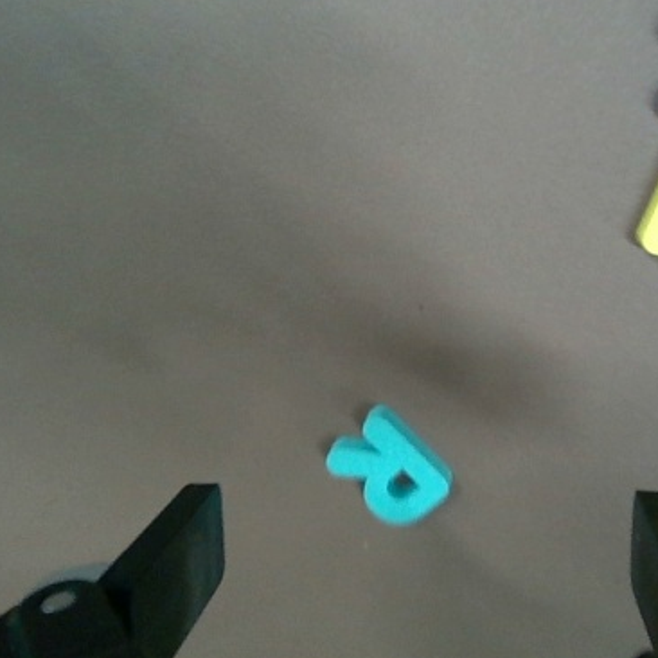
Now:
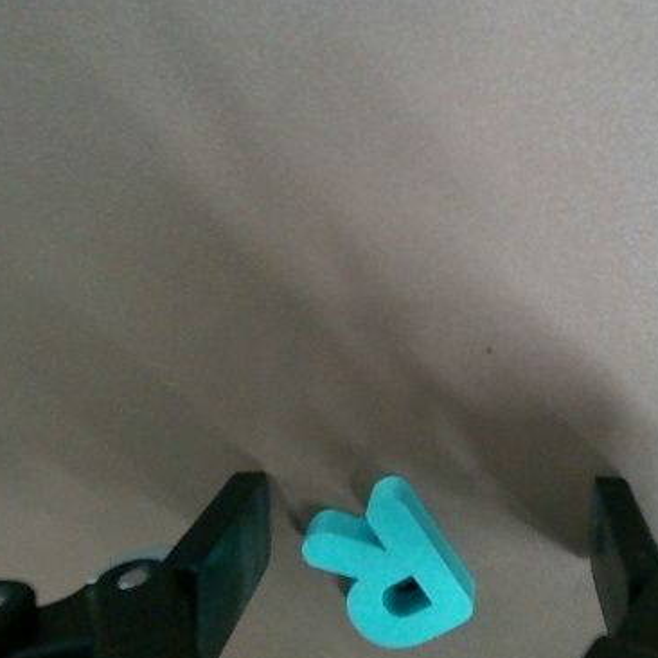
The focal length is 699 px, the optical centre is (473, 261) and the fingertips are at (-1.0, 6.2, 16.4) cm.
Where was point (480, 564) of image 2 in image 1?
[451, 453]
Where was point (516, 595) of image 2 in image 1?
[481, 471]
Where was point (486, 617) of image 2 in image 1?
[462, 490]
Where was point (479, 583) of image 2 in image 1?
[451, 466]
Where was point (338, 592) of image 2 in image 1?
[357, 491]
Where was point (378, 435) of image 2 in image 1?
[362, 378]
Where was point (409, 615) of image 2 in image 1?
[407, 498]
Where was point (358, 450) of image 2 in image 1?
[351, 390]
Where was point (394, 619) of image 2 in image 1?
[397, 503]
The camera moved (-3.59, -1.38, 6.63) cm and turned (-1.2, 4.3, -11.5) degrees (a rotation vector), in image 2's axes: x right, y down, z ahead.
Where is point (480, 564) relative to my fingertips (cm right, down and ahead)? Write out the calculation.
Same point in image 1: (451, 453)
Lens distortion: small
Corrected for the turn = (451, 453) rotated by (1.2, -4.3, 11.5) degrees = (362, 425)
Parallax in y = 425 - 564 = -139 px
Pixels from centre = 425 - 261 = 164 px
Depth = (focal length * move down - pixels from centre * move ahead) / parallax = (699 * (-1.38) - 164 * 6.63) / (-139) = (-964.62 - 1087.32) / (-139) = -2051.94 / (-139) = 14.8 cm
Right of the camera = (x - centre x) * depth / focal length = (480 - 473) * 14.8 / 699 = 0.1 cm
Down from the camera = (y - centre y) * depth / focal length = (564 - 261) * 14.8 / 699 = 6.4 cm
Offset = (right, down, depth) - fingertips = (0.1, 6.4, 14.8) - (-1.0, 6.2, 16.4) = (1.1, 0.2, -1.6) cm
Would closing now pinch that exact spot? yes
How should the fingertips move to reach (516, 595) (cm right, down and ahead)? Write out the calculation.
Same point in image 1: (481, 471)
Lens distortion: small
Corrected for the turn = (481, 471) rotated by (1.2, -4.3, 11.5) degrees = (388, 448)
Parallax in y = 448 - 595 = -147 px
Pixels from centre = 448 - 261 = 187 px
Depth = (focal length * move down - pixels from centre * move ahead) / parallax = (699 * (-1.38) - 187 * 6.63) / (-147) = (-964.62 - 1239.81) / (-147) = -2204.43 / (-147) = 15.0 cm
Right of the camera = (x - centre x) * depth / focal length = (516 - 473) * 15.0 / 699 = 0.9 cm
Down from the camera = (y - centre y) * depth / focal length = (595 - 261) * 15.0 / 699 = 7.2 cm
Offset = (right, down, depth) - fingertips = (0.9, 7.2, 15.0) - (-1.0, 6.2, 16.4) = (1.9, 1.0, -1.4) cm
Would closing now pinch that exact spot? yes
